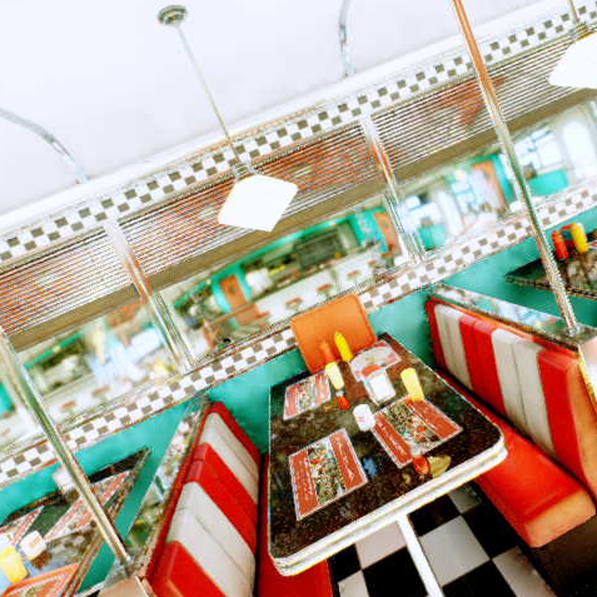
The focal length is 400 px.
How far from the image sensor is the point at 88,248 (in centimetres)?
293

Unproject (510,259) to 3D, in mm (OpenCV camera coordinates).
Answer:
(1776, -331, 3176)

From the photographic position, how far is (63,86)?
6.96 feet

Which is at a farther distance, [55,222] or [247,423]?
[247,423]

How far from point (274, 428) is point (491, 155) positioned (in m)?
2.65

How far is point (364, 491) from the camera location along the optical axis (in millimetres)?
1654

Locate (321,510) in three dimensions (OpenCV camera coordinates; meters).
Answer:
(0.10, 0.83, 1.68)

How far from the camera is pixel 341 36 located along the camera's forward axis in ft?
8.46

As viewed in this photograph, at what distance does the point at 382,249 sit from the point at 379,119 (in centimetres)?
102

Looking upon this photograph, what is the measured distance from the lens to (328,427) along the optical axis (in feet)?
7.35

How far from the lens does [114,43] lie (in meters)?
1.90

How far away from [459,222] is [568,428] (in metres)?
1.87

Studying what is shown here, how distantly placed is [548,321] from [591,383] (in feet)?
1.13

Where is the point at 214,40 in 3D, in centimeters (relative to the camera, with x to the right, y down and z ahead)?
(-47, -147, 221)

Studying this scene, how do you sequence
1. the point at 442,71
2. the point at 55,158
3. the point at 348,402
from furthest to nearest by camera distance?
the point at 442,71 > the point at 55,158 > the point at 348,402

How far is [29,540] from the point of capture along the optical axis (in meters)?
2.42

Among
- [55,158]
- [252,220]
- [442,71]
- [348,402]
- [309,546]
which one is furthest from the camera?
[442,71]

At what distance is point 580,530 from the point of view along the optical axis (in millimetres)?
1750

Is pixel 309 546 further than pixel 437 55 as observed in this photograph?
No

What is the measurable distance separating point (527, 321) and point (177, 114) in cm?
250

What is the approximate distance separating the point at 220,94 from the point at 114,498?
8.68 feet

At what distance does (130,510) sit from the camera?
130 inches

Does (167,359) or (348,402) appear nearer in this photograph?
(348,402)
